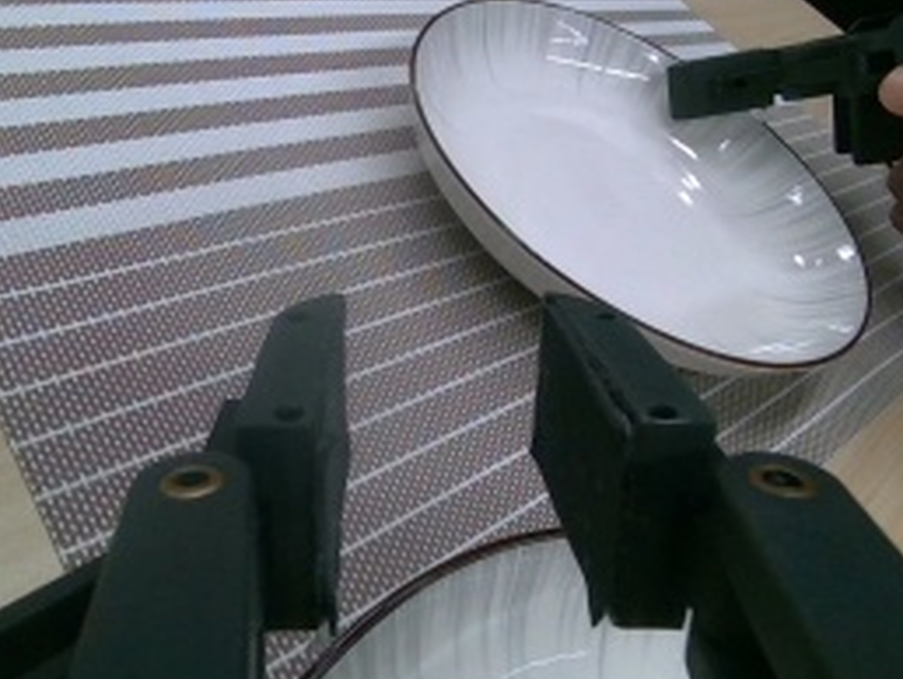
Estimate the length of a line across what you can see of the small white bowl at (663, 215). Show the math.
True span ≈ 17.2 cm
Edges: (415, 76), (866, 308)
Apparent span = sqrt((866 - 415)^2 + (308 - 76)^2) = 507 px
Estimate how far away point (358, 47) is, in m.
0.304
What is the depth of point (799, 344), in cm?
24.5
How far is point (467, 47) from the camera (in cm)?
28.8
